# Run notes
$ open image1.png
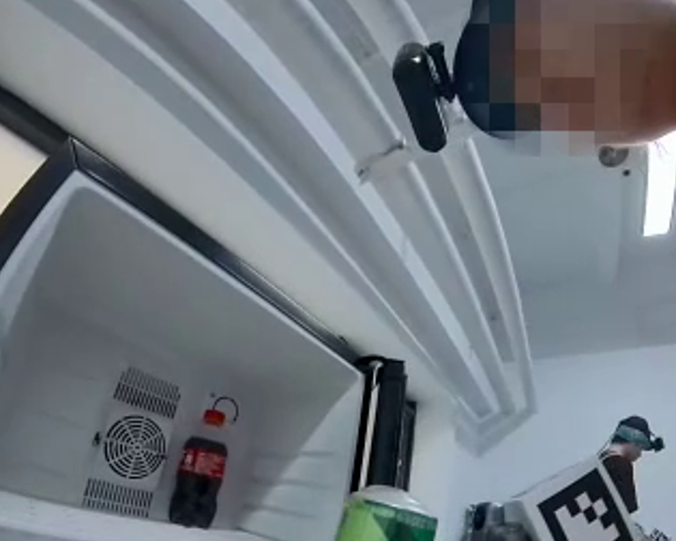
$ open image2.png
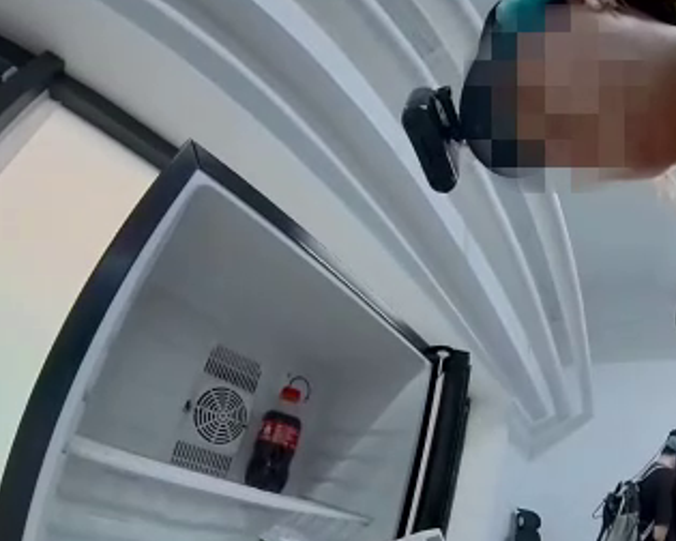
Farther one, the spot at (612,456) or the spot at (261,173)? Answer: the spot at (612,456)
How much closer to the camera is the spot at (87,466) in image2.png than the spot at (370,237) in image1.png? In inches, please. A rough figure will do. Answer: 43 inches
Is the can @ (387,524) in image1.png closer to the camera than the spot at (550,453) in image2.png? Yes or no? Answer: yes
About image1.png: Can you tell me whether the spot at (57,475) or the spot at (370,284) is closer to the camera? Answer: the spot at (57,475)
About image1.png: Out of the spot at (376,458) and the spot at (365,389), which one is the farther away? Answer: the spot at (365,389)
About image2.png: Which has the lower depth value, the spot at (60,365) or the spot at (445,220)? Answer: the spot at (60,365)
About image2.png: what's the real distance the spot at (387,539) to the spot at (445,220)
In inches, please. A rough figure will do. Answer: 46 inches
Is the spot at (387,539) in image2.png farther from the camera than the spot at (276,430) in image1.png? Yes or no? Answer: no
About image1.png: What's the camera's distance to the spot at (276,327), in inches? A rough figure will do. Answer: 13 inches
